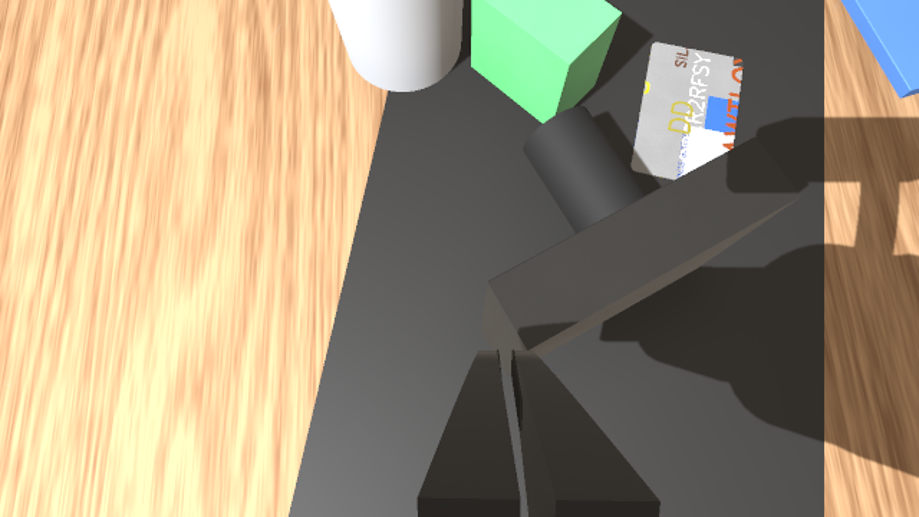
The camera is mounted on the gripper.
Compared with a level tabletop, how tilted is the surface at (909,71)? approx. 1°
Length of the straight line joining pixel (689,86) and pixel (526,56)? approx. 11.0 cm
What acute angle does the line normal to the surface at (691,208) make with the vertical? approx. 0°
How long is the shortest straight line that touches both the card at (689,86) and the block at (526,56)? approx. 2.8 cm
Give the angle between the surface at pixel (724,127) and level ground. approx. 0°
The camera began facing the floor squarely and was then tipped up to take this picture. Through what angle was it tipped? approx. 16°
